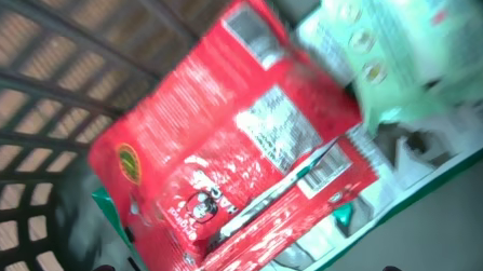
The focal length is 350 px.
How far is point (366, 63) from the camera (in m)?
0.189
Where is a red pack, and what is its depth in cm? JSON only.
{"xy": [246, 107], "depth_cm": 20.0}
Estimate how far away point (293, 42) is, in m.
0.212
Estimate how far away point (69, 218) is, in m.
0.266
